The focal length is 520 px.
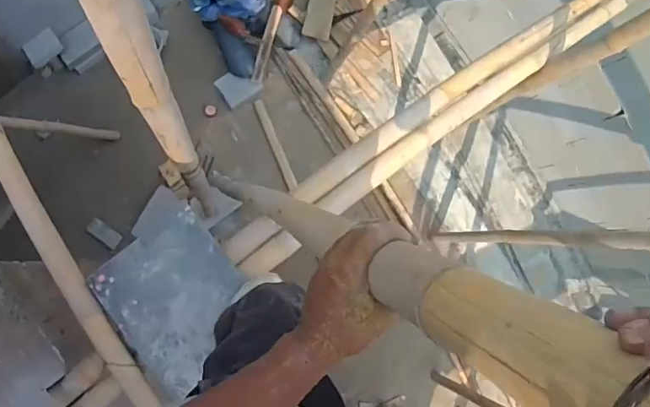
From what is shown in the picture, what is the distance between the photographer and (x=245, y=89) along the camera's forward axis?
104.21 inches

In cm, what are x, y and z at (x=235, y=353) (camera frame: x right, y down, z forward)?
(-10.6, 17.6, 59.5)

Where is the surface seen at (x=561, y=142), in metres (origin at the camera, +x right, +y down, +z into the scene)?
(1.251, -0.371, 2.583)

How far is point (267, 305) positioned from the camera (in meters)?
0.660

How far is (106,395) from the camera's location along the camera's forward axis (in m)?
1.076

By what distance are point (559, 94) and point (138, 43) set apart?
7.823 ft

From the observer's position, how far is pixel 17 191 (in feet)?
3.456

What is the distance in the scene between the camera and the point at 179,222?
1.150 meters

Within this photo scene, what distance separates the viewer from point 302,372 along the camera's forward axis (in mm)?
401

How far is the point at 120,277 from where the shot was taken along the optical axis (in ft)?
3.569

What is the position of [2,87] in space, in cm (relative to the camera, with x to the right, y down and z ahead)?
(-168.5, -71.5, 236.8)

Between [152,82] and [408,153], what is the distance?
833 mm

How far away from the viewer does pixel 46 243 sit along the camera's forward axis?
3.466ft

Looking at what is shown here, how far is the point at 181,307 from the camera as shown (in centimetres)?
111.6
